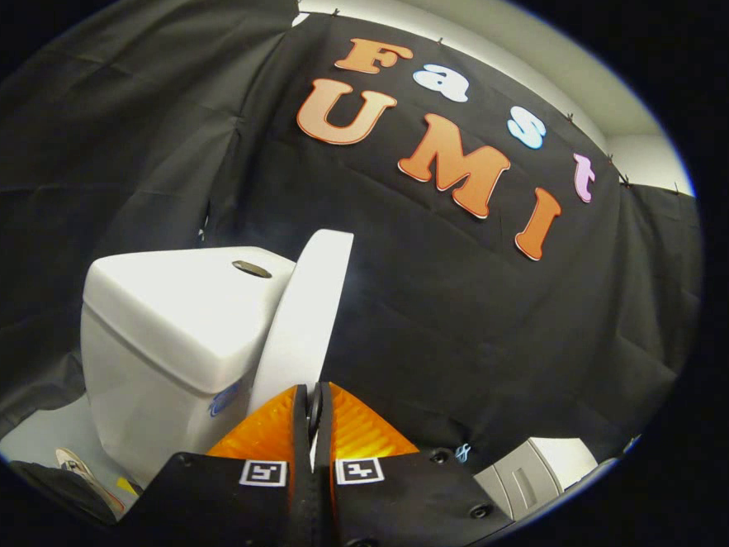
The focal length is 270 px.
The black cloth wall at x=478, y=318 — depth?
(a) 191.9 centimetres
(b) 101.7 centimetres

(b)

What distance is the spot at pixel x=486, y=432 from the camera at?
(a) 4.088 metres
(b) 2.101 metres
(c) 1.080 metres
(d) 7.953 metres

(c)

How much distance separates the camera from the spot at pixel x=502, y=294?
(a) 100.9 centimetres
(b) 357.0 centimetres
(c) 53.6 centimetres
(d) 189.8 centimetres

(a)

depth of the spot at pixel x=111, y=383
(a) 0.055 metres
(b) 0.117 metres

(b)

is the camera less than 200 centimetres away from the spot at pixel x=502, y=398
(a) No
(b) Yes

(b)

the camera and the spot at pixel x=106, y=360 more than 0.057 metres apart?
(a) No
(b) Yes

(b)

